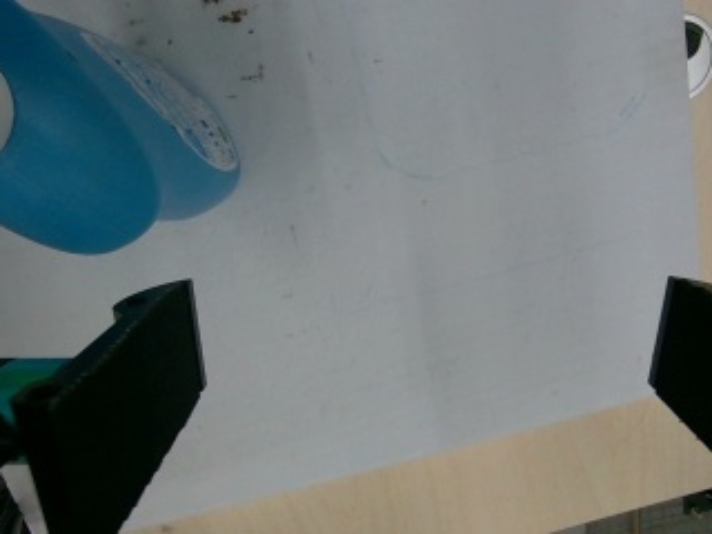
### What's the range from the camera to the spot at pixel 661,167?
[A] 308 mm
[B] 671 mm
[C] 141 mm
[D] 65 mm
[A]

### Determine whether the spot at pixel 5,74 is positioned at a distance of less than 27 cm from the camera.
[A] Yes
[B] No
[A]

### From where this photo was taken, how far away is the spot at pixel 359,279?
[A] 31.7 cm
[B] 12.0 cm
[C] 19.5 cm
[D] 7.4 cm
[A]

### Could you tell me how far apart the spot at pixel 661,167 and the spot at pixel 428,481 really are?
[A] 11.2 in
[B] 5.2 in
[A]

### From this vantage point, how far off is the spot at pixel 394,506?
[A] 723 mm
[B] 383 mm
[B]

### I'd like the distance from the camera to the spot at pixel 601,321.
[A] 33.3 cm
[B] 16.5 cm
[A]

